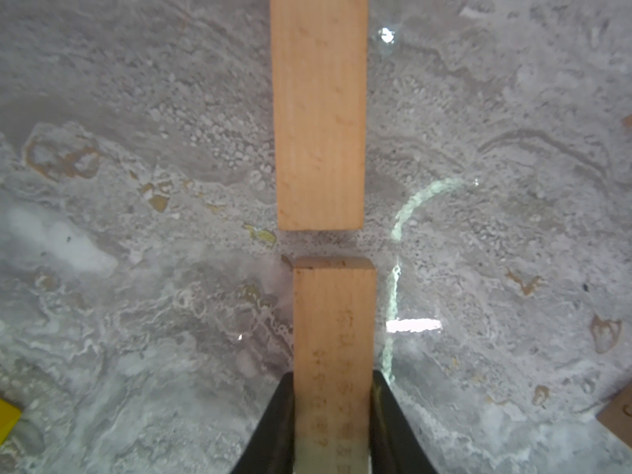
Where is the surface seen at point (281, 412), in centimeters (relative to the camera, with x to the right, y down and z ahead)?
(-0.9, 4.5, 7.5)

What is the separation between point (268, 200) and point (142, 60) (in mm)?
52

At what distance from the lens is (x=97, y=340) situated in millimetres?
97

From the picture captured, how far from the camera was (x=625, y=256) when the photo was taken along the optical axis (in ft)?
0.30

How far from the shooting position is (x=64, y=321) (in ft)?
0.31

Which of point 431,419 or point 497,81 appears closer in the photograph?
point 497,81

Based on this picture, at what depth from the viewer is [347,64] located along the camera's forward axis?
67 millimetres

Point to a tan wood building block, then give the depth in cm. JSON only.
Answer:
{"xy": [334, 324], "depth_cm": 7.8}

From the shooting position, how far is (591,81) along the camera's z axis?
0.265 feet

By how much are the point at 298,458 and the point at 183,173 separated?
0.09m

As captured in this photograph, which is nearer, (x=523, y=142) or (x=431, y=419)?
(x=523, y=142)

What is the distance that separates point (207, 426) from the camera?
10.4 centimetres

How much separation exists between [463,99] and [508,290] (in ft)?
0.22

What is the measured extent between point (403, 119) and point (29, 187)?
11.8cm

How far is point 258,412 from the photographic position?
10.3 cm

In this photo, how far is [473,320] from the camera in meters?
0.10

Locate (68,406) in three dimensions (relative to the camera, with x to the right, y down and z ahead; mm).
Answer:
(-88, 57, 102)
